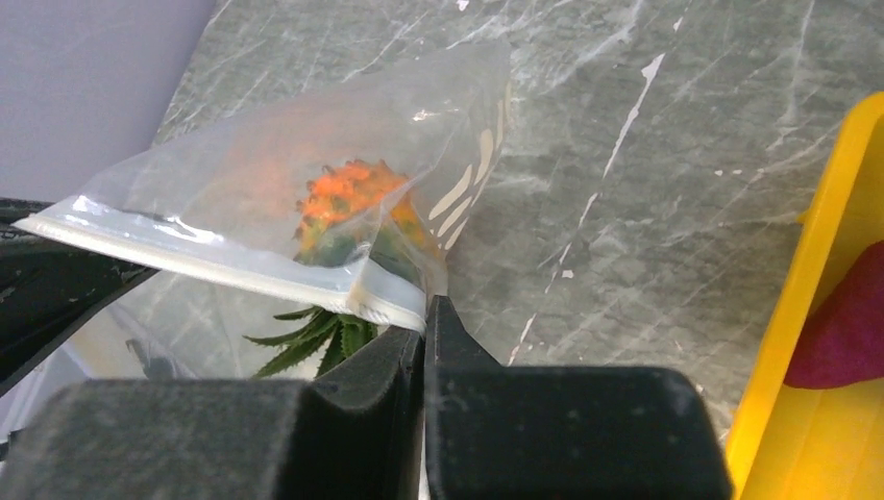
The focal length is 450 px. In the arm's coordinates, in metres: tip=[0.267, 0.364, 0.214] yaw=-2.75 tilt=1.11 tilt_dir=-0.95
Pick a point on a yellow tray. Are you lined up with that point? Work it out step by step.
Yellow tray: at (805, 440)
Spot straight below the gripper: (432, 304)
Gap right in the picture ≈ 0.144 m
Gap up in the picture ≈ -0.070 m
Picture right, in the arm's axes = (cos(yaw), sin(yaw)) = (cos(-2.75), sin(-2.75)) = (-0.924, -0.382)
Picture up, in the arm's axes = (-sin(yaw), cos(yaw)) = (0.382, -0.924)
Move = gap right × picture right + gap up × picture up = 0.144 × (-0.924, -0.382) + (-0.070) × (0.382, -0.924) = (-0.160, 0.010) m
Goal = tip + move = (0.267, 0.364) + (-0.160, 0.010) = (0.107, 0.374) m
Length of the move = √((-0.160)² + 0.010²) = 0.160 m
Lined up (within 0.02 m)? 0.160 ≥ 0.02, so no
